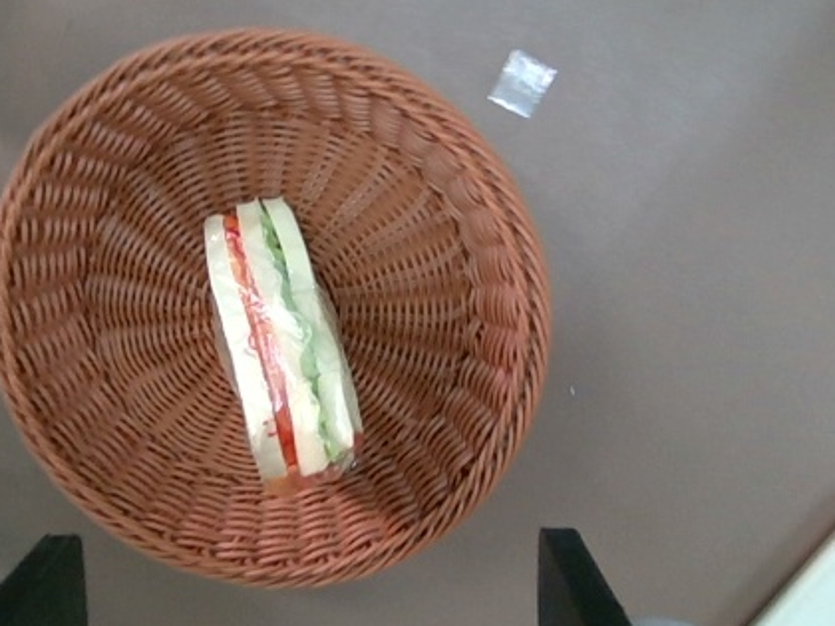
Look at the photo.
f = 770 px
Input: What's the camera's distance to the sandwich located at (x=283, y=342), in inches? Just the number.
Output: 14.1
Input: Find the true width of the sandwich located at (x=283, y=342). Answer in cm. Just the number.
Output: 5.3
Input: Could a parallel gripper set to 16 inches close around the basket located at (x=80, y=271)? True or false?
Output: true
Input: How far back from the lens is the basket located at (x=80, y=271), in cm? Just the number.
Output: 44.0
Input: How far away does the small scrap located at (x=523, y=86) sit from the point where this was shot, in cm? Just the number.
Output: 42.0
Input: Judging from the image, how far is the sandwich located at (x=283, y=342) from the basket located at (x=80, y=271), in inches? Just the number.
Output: 6.0
